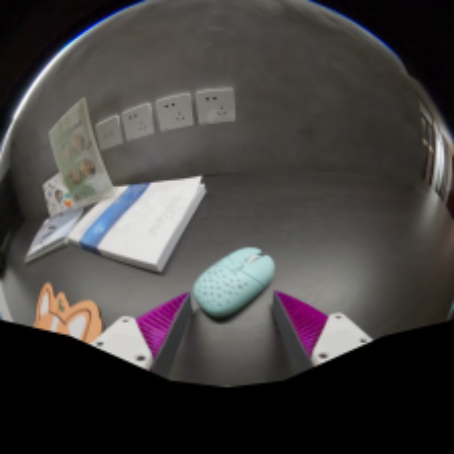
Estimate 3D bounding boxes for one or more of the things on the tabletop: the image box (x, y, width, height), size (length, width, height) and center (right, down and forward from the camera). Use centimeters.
1. mint green computer mouse: [195, 247, 81, 71]; [9.8, 5.5, 3.4]; [1.1, 6.5, 19.8] cm

